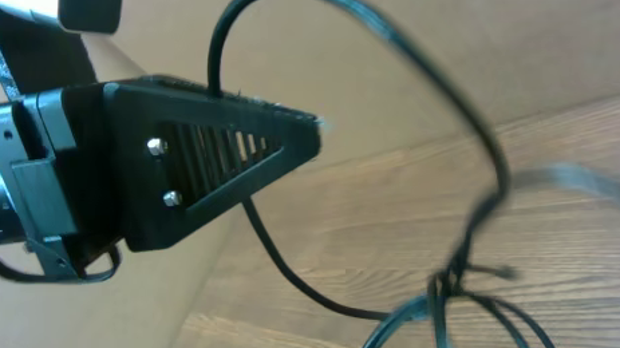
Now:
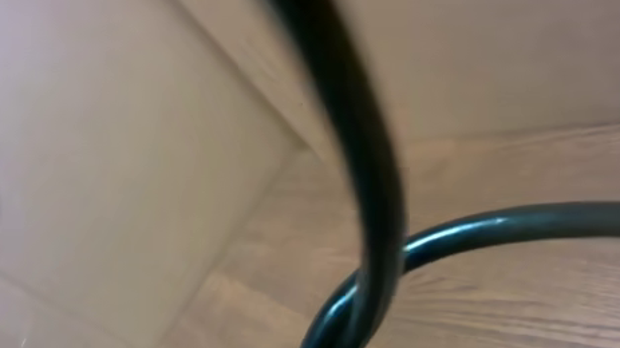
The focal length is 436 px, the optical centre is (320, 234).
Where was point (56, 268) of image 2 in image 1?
[31, 330]
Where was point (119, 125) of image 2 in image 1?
hidden
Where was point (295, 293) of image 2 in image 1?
[277, 314]
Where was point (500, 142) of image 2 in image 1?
[441, 146]
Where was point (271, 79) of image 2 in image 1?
hidden
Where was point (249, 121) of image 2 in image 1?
hidden
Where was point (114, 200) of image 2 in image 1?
hidden
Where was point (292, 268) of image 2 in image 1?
[270, 291]
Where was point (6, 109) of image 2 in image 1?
out of view
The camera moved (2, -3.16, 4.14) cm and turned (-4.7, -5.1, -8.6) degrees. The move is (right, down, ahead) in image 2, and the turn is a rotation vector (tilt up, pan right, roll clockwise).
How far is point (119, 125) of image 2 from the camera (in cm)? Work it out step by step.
Same point in image 1: hidden, so can't triangulate
Depth ≈ 88.1 cm
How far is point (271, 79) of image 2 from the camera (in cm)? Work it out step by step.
Same point in image 1: hidden, so can't triangulate
Depth ≈ 92.8 cm
